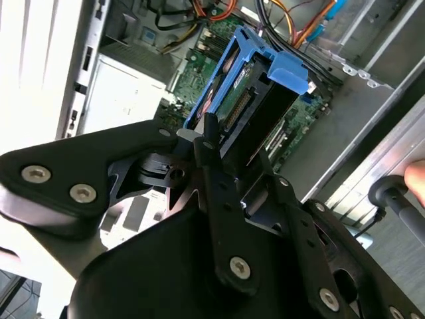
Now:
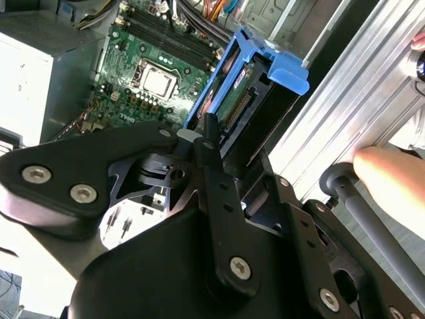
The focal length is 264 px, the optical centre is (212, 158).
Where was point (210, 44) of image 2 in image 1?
hidden
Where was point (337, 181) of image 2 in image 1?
[386, 193]
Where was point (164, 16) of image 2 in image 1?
hidden
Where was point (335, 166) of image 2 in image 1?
[385, 178]
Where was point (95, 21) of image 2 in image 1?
[178, 46]
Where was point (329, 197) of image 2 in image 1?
[376, 207]
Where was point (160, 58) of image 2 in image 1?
hidden
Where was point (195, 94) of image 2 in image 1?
hidden
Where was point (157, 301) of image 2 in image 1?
on the gripper
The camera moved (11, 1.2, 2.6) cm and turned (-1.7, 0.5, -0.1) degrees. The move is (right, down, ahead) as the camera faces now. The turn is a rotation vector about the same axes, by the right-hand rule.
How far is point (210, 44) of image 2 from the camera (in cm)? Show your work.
In image 1: hidden, so can't triangulate
Depth ≈ 38.5 cm
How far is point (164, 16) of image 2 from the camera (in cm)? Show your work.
In image 1: hidden, so can't triangulate
Depth ≈ 36.5 cm
